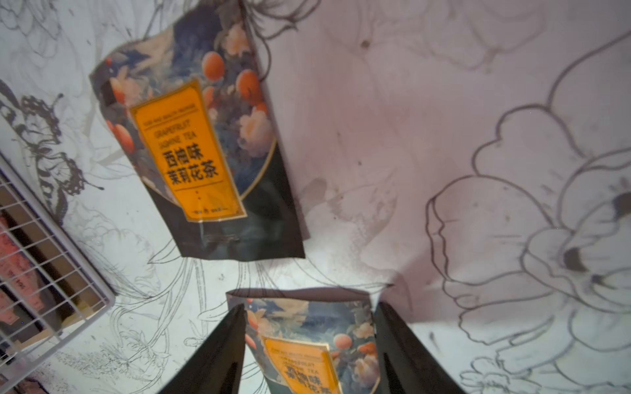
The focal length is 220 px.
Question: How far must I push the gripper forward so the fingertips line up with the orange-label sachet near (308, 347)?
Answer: Approximately 0.5 cm.

